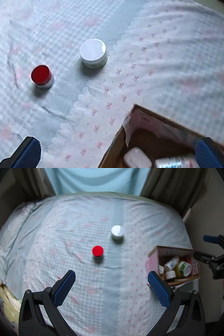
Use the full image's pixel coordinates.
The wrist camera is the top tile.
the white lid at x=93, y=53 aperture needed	2.6 inches.
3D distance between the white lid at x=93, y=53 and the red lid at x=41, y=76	5.7 inches.
